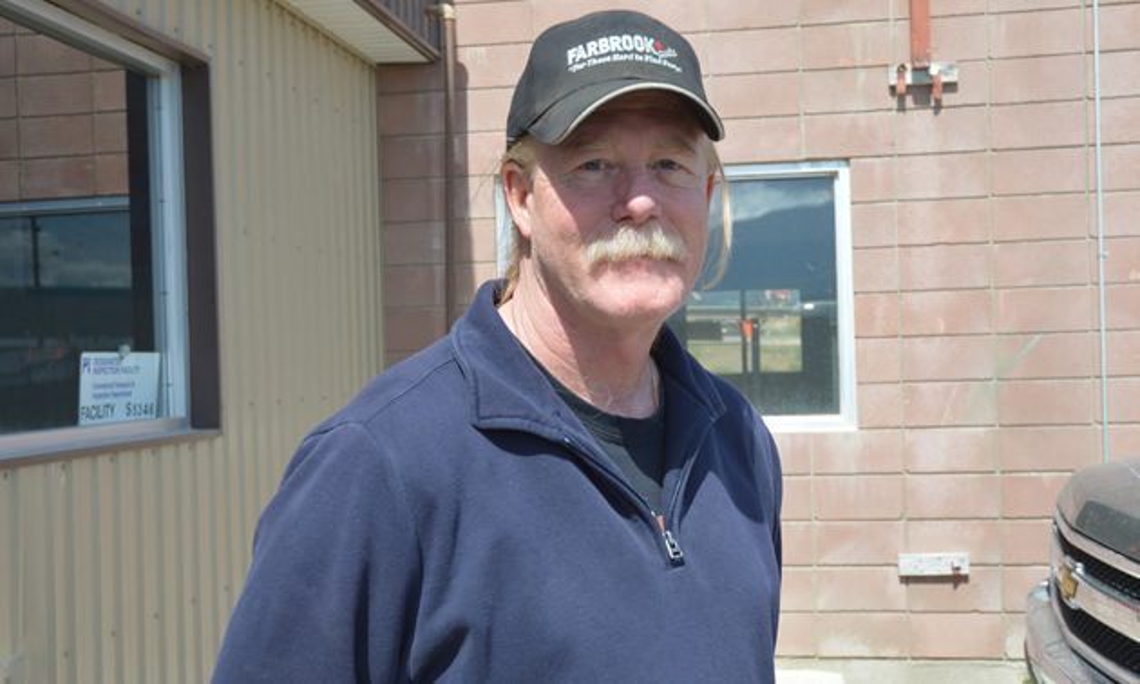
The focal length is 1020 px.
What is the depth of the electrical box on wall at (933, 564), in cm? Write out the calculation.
Opposite edges: (897, 565), (969, 564)
True size ≈ 40.9 cm
Size in pixels = sqrt((969 - 897)^2 + (565 - 564)^2) = 72 px
Distance from the camera = focal length * true size / size in pixels = 1020 * 40.9 / 72 = 579.4 cm
